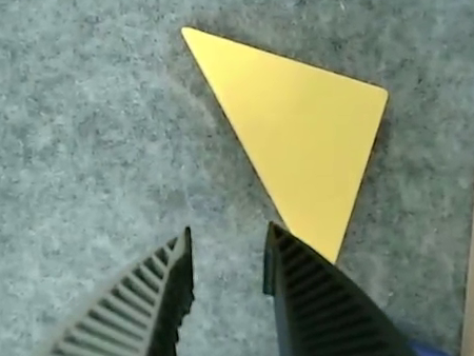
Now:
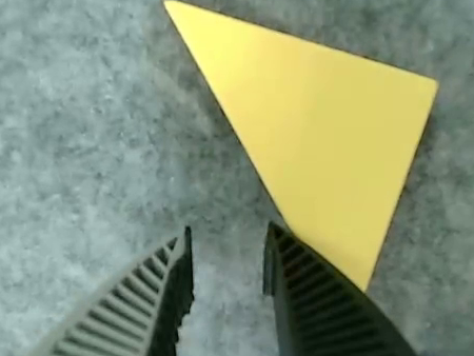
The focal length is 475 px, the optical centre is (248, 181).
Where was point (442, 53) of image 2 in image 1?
[393, 71]
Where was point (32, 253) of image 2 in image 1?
[69, 225]
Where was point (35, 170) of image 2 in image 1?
[76, 158]
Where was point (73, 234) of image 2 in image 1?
[103, 210]
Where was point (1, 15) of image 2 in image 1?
[58, 39]
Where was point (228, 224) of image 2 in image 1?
[227, 204]
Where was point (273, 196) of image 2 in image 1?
[262, 179]
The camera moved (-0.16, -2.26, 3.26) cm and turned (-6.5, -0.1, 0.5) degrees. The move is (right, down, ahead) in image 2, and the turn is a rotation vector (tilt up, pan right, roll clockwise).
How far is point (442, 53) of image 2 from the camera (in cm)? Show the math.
In image 1: (393, 71)
Lens distortion: small
With the camera's turn undone = (393, 71) rotated by (6.5, 0.1, -0.5) degrees = (398, 11)
Parallax in x = 398 - 442 = -44 px
Pixels from centre = 398 - 248 = 150 px
Depth = (focal length * move right - pixels from centre * move ahead) / parallax = (475 * (-0.16) - 150 * 3.26) / (-44) = (-76 - 489) / (-44) = -565 / (-44) = 12.8 cm
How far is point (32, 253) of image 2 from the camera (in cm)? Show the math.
In image 1: (69, 225)
Lens distortion: small
With the camera's turn undone = (69, 225) rotated by (6.5, 0.1, -0.5) degrees = (71, 173)
Parallax in y = 173 - 253 = -80 px
Pixels from centre = 173 - 181 = -8 px
Depth = (focal length * move down - pixels from centre * move ahead) / parallax = (475 * (-2.26) - (-8) * 3.26) / (-80) = (-1073.5 - (-26.08)) / (-80) = -1047.42 / (-80) = 13.1 cm
